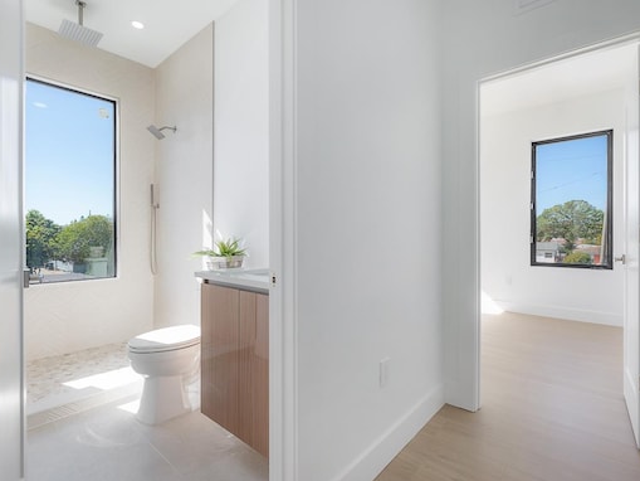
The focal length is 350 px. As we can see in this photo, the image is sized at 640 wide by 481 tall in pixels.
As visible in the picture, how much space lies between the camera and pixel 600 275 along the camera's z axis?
14.1 feet

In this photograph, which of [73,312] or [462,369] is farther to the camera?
[73,312]

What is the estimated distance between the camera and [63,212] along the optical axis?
3.10 metres

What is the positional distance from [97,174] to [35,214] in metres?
0.62

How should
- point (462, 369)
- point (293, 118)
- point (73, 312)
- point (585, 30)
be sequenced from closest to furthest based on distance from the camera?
point (293, 118), point (585, 30), point (462, 369), point (73, 312)

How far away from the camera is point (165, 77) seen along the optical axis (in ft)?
11.2

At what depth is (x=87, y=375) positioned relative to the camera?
2566 millimetres

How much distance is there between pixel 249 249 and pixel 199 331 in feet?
2.15

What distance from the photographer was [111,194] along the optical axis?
132 inches

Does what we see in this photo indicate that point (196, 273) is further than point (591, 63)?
No

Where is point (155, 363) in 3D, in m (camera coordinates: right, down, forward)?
(-0.90, 0.67, 1.88)

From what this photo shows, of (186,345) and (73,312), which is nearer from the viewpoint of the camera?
(186,345)

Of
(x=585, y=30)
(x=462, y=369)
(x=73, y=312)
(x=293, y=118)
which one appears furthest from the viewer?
(x=73, y=312)

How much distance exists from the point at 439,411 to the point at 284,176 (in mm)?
1762

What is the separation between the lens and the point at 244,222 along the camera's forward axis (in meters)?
2.54

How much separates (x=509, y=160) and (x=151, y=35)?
461 centimetres

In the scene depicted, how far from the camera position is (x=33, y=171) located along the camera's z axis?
9.57 ft

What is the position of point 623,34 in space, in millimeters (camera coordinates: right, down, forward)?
(1387, -941, 1666)

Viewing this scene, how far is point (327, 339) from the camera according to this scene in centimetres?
130

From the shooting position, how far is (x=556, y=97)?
177 inches

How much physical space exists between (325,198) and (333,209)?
68 millimetres

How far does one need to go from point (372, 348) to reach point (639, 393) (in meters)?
1.35

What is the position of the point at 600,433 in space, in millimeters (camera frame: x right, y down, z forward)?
(1481, 1023, 1871)
